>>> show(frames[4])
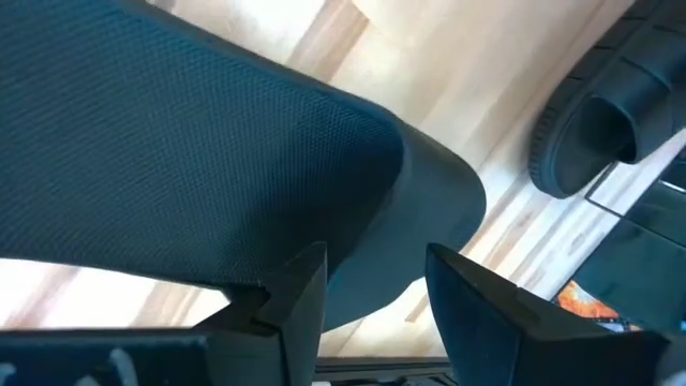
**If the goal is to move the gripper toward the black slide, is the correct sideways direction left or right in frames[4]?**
right

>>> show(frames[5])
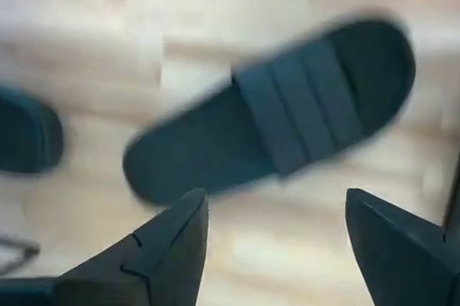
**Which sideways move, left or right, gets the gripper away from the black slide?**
left

